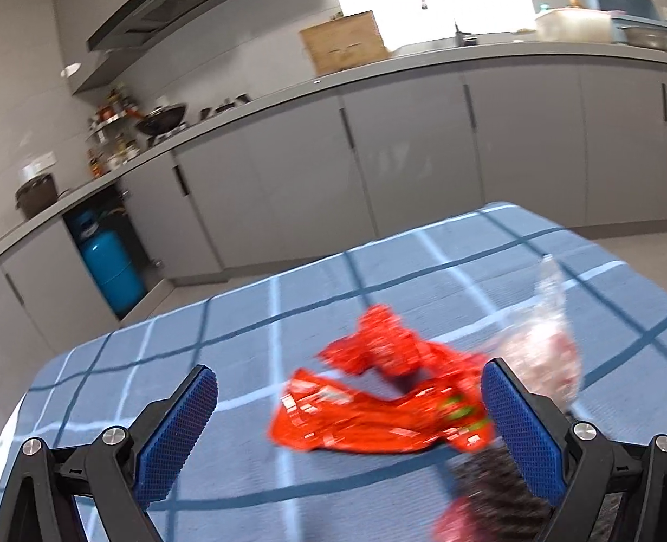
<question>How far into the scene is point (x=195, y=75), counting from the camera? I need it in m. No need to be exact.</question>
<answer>Approx. 1.64 metres</answer>
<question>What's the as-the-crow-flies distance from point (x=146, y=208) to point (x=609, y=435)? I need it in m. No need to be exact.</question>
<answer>Approx. 1.89 metres</answer>
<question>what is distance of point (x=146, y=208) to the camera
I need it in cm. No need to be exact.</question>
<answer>Approx. 156 centimetres</answer>
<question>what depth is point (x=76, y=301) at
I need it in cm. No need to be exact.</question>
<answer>Approx. 123 centimetres</answer>
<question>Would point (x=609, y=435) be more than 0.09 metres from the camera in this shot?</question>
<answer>Yes</answer>
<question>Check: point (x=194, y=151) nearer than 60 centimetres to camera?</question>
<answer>No</answer>
